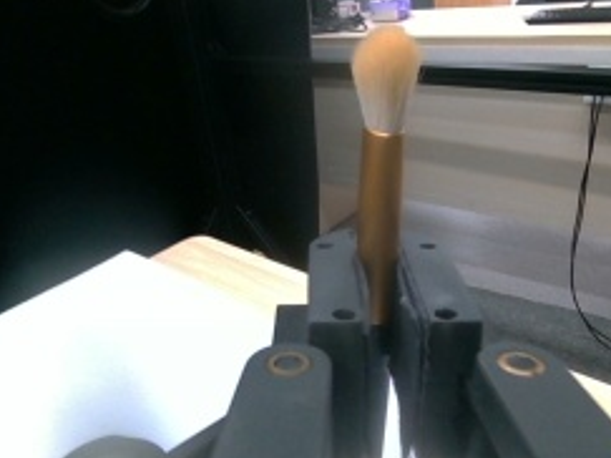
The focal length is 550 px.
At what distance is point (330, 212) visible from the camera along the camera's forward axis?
1.968m

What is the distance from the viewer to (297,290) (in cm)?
57.4

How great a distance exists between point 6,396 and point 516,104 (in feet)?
4.161

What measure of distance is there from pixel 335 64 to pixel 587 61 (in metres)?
0.522

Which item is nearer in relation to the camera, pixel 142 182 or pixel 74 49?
pixel 74 49

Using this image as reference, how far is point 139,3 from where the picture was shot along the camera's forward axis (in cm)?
128.7

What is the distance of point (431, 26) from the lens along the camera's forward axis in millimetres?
1553

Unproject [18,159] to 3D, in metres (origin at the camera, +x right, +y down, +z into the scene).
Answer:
(-0.563, -0.136, 1.093)

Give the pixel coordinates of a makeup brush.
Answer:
[383,182]

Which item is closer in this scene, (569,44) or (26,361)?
(26,361)

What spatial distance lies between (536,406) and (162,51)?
1.406 m

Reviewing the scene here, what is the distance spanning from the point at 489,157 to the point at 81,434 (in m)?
1.293

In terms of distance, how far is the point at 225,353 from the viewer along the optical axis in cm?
46.4

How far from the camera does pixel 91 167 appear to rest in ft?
3.997

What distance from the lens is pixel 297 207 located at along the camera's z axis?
1478mm

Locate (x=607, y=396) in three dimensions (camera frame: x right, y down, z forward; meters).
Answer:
(0.224, 0.124, 0.393)

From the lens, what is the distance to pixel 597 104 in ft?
4.021

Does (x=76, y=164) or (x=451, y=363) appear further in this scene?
(x=76, y=164)
